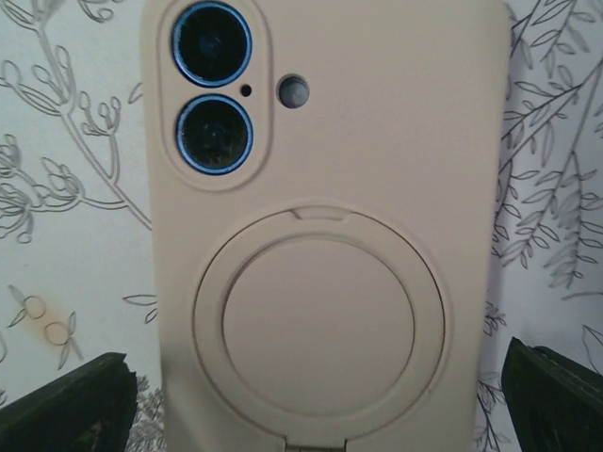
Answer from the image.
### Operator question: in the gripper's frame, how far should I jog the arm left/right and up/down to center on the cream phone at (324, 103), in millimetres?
left 1 millimetre, then up 59 millimetres

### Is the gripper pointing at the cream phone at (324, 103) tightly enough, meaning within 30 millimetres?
no

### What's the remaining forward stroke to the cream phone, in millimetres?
18 millimetres

